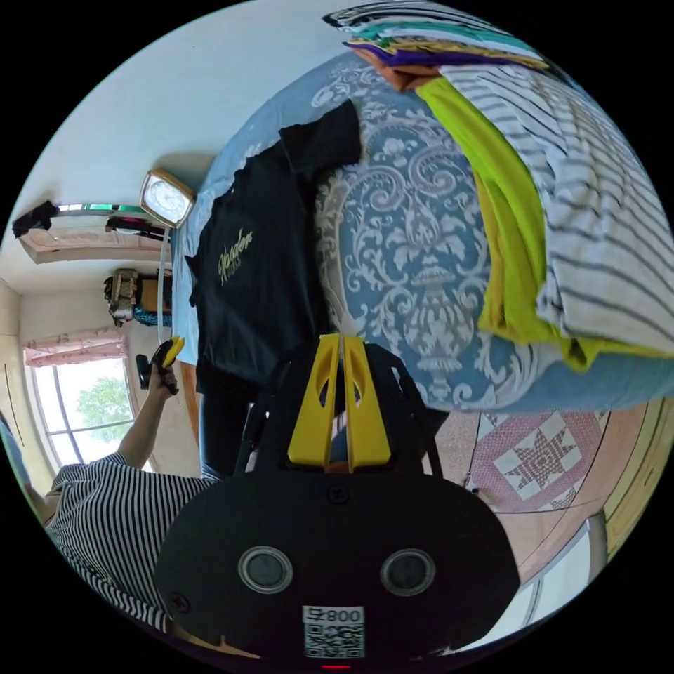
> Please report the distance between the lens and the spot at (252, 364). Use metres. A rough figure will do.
0.45 metres
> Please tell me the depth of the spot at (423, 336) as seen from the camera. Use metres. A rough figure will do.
0.23 metres
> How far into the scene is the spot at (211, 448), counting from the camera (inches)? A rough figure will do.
21 inches
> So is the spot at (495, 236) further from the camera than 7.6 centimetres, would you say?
yes
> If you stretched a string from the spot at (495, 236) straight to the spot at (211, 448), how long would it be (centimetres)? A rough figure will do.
85 centimetres
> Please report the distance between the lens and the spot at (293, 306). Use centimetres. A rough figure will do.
35 centimetres
